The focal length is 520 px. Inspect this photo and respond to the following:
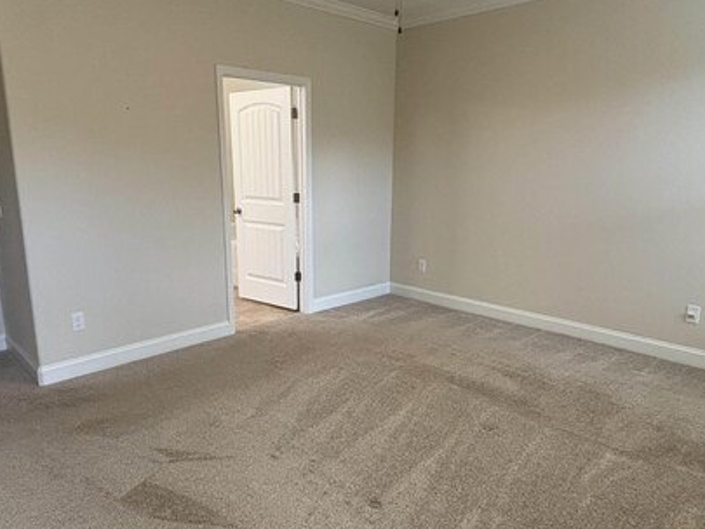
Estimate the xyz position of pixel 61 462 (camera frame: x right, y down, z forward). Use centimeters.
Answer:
(-139, 94, 242)

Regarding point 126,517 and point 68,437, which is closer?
point 126,517

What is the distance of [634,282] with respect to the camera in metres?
3.91

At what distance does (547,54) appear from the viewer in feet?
13.6

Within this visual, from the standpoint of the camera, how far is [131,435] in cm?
266

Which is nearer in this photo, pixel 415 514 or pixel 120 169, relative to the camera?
pixel 415 514

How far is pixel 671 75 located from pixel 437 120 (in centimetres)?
189

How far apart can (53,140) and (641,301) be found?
13.5 ft

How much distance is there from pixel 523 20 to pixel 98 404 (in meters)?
4.15

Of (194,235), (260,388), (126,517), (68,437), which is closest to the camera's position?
(126,517)

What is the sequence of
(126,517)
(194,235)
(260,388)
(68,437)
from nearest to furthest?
(126,517) → (68,437) → (260,388) → (194,235)

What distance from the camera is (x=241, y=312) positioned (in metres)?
4.96

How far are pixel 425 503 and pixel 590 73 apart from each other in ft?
10.9

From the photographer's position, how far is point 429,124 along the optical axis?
4.99 metres

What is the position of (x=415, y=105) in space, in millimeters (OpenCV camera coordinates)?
(592, -1521, 5078)

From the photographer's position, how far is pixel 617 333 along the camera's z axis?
404cm

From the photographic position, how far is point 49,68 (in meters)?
3.05

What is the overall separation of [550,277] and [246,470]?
9.92ft

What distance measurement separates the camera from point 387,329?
442cm

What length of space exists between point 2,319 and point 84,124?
1688mm

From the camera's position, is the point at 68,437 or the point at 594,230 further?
the point at 594,230

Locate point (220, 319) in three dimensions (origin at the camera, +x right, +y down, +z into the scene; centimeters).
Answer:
(-107, 45, 415)

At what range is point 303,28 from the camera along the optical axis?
4365 mm
